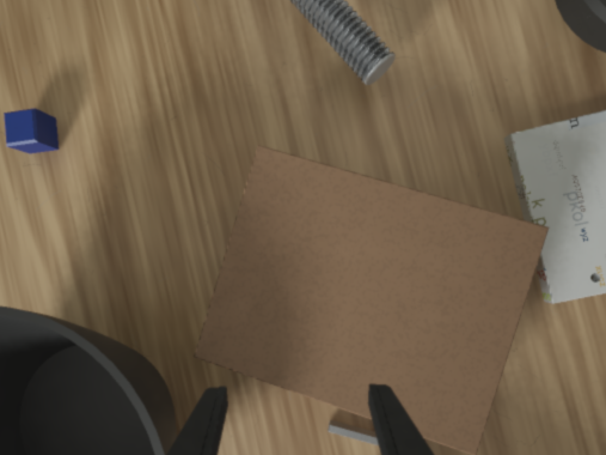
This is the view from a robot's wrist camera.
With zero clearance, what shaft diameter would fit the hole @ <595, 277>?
0.5 centimetres
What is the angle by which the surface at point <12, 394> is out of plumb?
25 degrees
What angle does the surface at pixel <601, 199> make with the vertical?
90 degrees
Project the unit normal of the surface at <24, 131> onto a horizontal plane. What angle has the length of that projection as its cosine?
90 degrees
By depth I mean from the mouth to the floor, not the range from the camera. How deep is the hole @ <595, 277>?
0.6 centimetres
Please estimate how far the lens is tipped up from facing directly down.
6 degrees
